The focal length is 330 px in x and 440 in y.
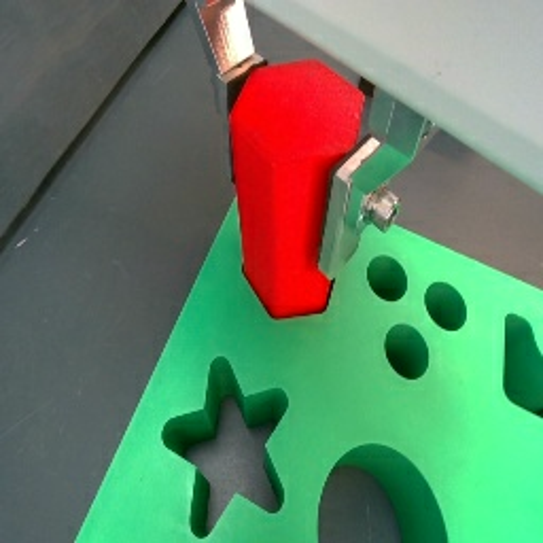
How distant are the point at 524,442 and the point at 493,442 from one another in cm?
1.5

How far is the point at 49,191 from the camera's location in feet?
0.858

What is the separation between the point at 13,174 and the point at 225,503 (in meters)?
0.230

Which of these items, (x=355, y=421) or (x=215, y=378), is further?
(x=215, y=378)

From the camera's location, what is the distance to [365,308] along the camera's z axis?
0.168 meters

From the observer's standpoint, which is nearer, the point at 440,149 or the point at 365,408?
the point at 365,408

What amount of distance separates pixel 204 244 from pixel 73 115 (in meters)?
0.145

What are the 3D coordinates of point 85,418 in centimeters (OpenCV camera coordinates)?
(-10.5, 6.4, 19.3)

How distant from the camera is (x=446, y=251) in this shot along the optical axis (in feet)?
0.604

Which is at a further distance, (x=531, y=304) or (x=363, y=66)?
(x=531, y=304)

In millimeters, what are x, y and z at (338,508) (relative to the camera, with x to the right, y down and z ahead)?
(39, 94, 176)

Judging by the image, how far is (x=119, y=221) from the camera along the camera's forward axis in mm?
251

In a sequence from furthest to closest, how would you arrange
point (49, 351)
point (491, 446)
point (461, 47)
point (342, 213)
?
1. point (49, 351)
2. point (491, 446)
3. point (342, 213)
4. point (461, 47)

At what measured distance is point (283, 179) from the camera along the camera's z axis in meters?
0.111

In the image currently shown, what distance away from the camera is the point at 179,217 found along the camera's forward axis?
254mm

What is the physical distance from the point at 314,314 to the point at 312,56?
25.4cm

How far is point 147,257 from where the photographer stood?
239mm

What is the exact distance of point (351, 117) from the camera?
0.116 m

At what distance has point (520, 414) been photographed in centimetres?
15.0

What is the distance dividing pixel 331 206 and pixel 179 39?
30.9 cm

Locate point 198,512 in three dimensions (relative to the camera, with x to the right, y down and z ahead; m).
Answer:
(-0.030, 0.079, 0.146)

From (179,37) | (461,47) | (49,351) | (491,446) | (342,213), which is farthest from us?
(179,37)
